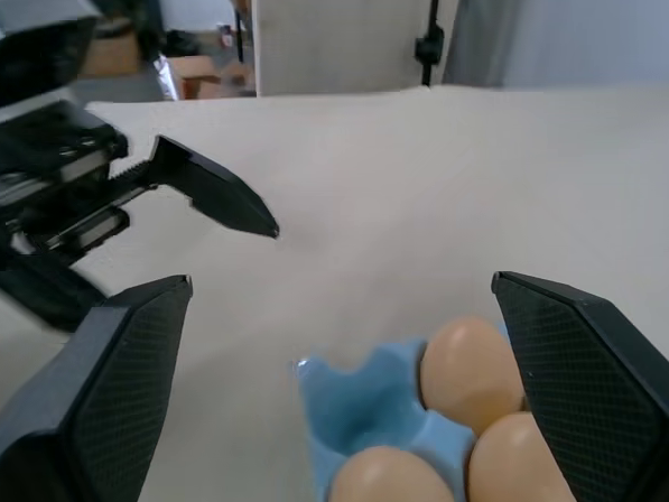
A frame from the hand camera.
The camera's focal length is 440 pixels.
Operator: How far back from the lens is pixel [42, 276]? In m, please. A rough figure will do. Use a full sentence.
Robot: From the lens, pixel [42, 276] is about 0.15 m away.
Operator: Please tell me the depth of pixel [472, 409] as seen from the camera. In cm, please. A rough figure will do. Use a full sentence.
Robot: Pixel [472, 409] appears at a camera distance of 18 cm.
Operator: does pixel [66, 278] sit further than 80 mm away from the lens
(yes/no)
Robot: yes
